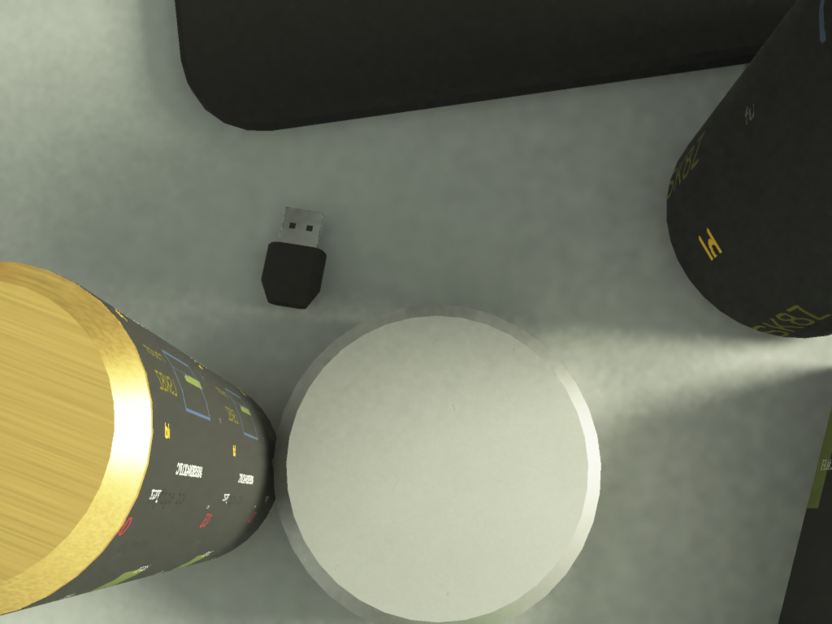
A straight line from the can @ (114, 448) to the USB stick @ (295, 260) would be 139 mm long.
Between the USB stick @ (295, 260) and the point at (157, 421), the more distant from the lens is the USB stick @ (295, 260).
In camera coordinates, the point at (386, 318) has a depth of 230 mm.
